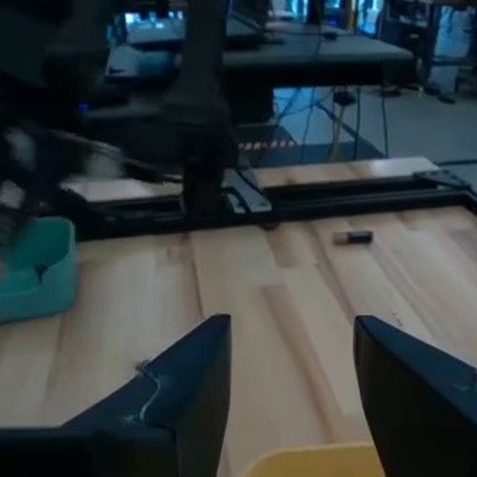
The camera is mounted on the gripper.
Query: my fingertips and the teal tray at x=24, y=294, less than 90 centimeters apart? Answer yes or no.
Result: yes
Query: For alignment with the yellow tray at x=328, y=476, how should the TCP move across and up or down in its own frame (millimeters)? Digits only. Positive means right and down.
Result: (38, 162)
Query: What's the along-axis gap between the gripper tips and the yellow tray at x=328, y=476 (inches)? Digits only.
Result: 4.4
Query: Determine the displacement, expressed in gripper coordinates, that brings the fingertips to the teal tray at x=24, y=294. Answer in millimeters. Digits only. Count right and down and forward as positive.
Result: (-217, 125, 286)
